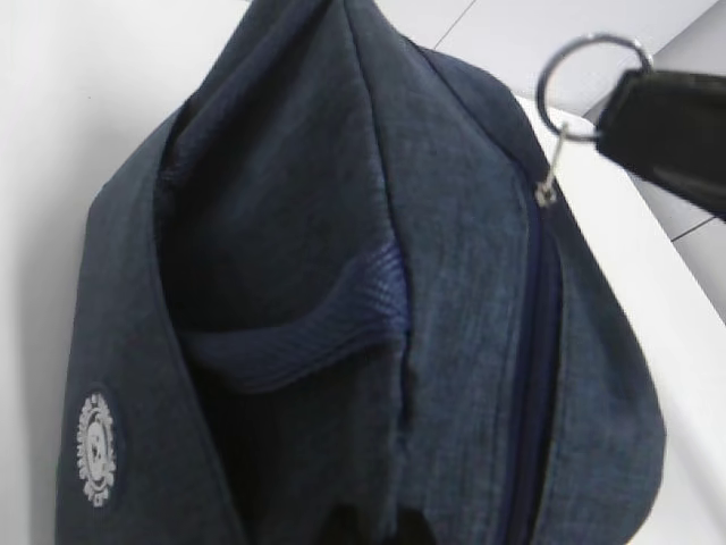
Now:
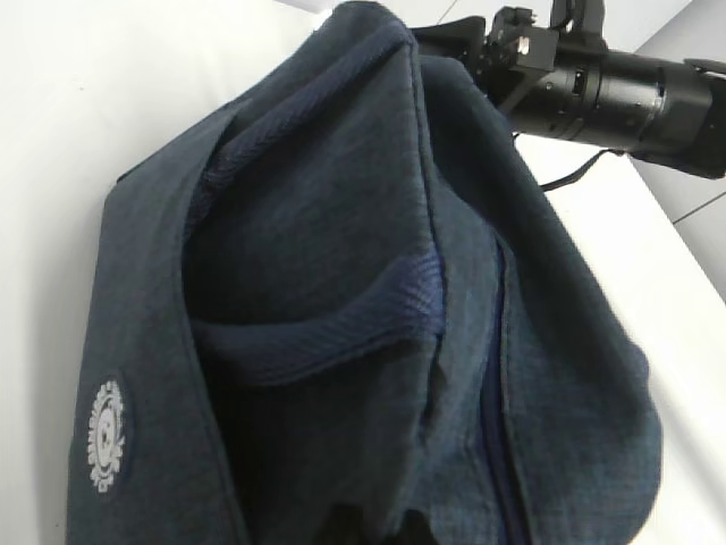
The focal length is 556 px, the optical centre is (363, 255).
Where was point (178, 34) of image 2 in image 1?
[173, 48]
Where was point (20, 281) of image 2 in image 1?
[1, 292]
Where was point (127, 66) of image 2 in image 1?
[119, 79]
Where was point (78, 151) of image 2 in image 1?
[66, 163]
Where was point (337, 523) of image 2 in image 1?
on the gripper
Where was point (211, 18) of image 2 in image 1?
[207, 33]
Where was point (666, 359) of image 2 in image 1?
[661, 378]
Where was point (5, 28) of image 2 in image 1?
out of view
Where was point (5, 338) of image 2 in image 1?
out of view
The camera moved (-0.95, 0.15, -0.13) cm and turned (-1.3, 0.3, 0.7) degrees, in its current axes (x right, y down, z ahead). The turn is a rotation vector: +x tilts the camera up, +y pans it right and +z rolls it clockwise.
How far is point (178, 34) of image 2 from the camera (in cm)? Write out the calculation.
In image 1: (173, 48)
Lens distortion: small
With the camera's turn undone = (173, 48) rotated by (1.3, -0.3, -0.7) degrees = (165, 36)
Shift in x = 165 - 178 = -13 px
Pixels from centre = 165 - 363 = -198 px
Depth = (focal length · move right - pixels from centre · move ahead) / shift = (556 · (-0.95) - (-198) · (-0.13)) / (-13) = (-528.2 - 25.74) / (-13) = -553.94 / (-13) = 42.6 cm
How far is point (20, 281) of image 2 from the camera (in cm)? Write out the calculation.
In image 1: (1, 292)
Lens distortion: small
With the camera's turn undone = (1, 292) rotated by (1.3, -0.3, -0.7) degrees = (-2, 284)
Shift in x = -2 - 20 = -22 px
Pixels from centre = -2 - 363 = -365 px
Depth = (focal length · move right - pixels from centre · move ahead) / shift = (556 · (-0.95) - (-365) · (-0.13)) / (-22) = (-528.2 - 47.45) / (-22) = -575.65 / (-22) = 26.2 cm
